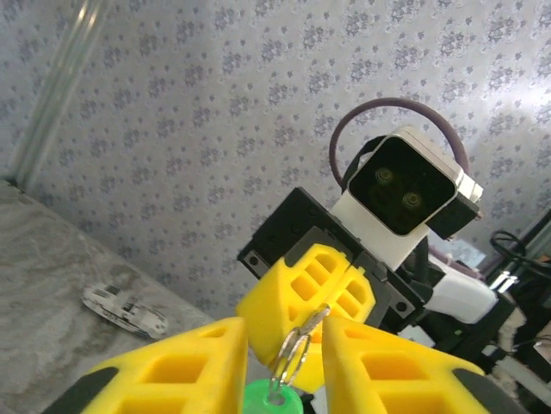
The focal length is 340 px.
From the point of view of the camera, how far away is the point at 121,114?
0.76 metres

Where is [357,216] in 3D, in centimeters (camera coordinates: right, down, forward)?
(4.6, 0.6, 20.1)

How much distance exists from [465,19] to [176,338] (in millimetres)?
770

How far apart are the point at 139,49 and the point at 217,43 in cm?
17.2

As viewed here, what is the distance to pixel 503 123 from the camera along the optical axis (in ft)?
2.18

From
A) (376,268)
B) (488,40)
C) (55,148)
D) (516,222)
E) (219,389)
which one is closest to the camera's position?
(219,389)

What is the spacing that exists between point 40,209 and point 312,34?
69.1 centimetres

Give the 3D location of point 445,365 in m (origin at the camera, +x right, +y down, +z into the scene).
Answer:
(0.032, 0.030, 0.064)

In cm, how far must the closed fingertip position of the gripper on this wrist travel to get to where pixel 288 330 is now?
3.1

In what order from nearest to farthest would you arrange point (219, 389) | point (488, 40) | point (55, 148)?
1. point (219, 389)
2. point (488, 40)
3. point (55, 148)

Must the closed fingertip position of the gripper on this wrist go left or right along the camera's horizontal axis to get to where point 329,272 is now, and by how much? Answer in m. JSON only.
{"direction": "right", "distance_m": 0.021}

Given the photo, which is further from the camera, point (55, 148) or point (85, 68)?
point (55, 148)

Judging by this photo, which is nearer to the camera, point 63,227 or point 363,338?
point 363,338

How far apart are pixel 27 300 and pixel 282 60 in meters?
0.63

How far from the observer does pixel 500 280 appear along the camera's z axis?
0.70m

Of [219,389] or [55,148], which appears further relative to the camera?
[55,148]

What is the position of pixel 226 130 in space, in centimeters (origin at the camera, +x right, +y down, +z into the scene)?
(-11.5, -16.7, 73.6)

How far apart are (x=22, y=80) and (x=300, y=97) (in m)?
0.56

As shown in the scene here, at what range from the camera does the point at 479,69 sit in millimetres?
647

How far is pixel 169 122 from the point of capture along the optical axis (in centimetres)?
74.8

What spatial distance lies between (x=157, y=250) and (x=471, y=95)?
0.77m

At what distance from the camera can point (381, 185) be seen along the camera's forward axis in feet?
0.59

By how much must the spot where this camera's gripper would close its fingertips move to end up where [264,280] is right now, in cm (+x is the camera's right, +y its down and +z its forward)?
(-0.8, -0.4, 5.0)

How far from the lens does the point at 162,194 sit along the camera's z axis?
0.79 m

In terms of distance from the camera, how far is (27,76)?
67.8 cm

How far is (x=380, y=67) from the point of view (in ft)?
2.19

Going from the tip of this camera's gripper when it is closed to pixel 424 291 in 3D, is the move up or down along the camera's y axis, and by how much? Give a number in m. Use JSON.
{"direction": "down", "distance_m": 0.039}
